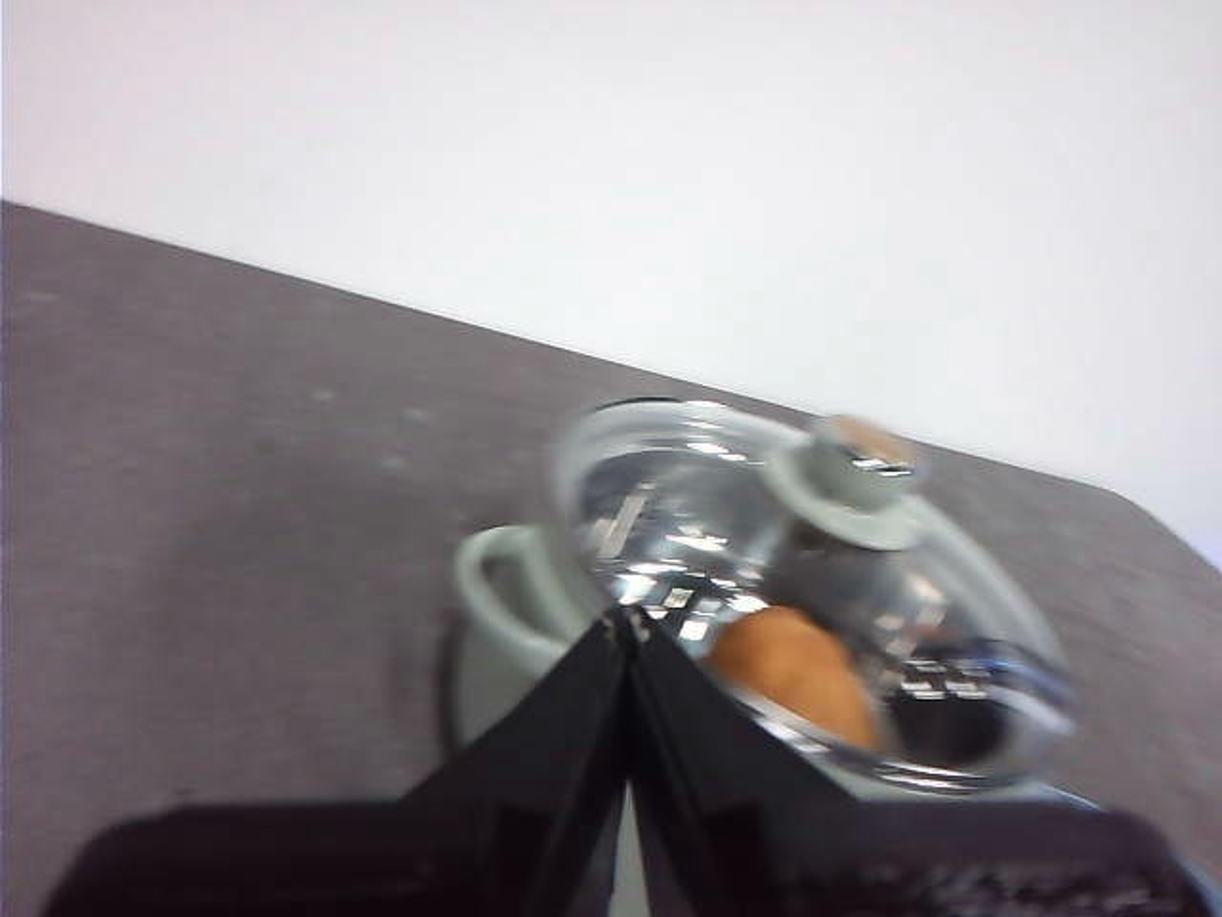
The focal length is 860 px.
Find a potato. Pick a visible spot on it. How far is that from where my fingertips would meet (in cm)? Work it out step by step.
Where the fingertips would meet: at (624, 634), depth ~ 13.3 cm
Potato: at (800, 673), depth ~ 36.2 cm
Forward = object depth - fingertip depth = 36.2 - 13.3 = 22.9 cm
Right of the fingertips ~ 7.3 cm
Down from the fingertips ~ 6.2 cm
Straight-line distance = sqrt(forward**2 + right**2 + down**2) = sqrt(22.9**2 + 7.3**2 + 6.2**2) = 24.8 cm
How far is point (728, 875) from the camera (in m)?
0.064
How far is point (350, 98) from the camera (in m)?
0.696
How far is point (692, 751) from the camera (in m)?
0.087
